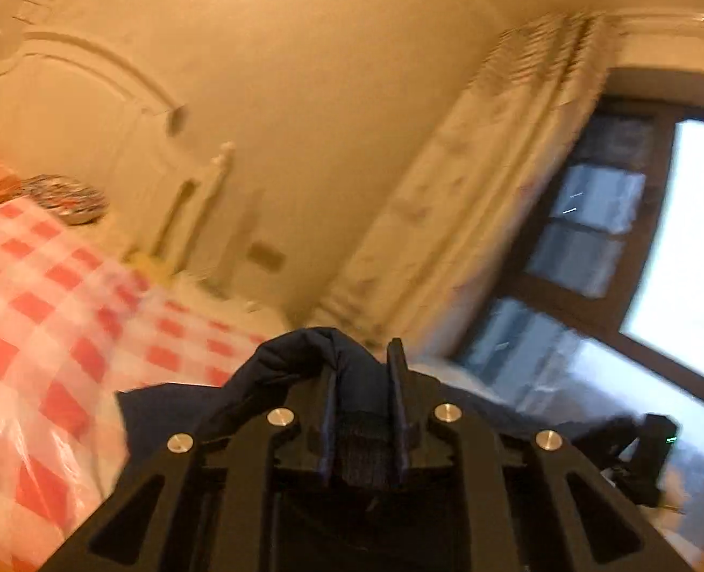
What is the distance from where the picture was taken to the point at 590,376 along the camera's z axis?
100.1 cm

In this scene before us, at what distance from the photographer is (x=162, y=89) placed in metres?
0.969

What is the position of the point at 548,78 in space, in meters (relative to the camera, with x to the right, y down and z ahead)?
(0.779, -0.818, 0.956)

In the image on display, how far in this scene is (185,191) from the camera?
1192 mm

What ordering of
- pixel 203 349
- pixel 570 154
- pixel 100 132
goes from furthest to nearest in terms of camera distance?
pixel 570 154 > pixel 100 132 > pixel 203 349

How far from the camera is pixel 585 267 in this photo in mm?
1040

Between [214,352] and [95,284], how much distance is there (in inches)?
10.74

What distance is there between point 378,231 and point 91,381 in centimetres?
120.0

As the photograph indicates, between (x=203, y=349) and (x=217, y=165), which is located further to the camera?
(x=217, y=165)

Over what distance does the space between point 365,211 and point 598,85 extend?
1254 millimetres

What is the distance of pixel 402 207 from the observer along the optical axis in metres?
1.360

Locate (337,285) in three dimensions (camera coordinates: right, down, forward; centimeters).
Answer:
(-6.1, -0.3, 140.4)

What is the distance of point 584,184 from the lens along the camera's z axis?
1.152 metres

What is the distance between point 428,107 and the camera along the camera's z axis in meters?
1.477

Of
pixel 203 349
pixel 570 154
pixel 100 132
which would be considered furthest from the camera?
pixel 570 154

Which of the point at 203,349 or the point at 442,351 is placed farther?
the point at 442,351

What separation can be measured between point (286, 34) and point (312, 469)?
1.571 meters

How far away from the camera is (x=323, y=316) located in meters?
1.378

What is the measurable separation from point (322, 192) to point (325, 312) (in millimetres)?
542

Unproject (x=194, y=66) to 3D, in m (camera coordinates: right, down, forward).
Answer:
(-0.664, -0.896, 1.038)

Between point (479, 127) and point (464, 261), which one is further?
point (479, 127)

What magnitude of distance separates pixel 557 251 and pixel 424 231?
576 mm

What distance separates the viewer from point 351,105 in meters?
1.353
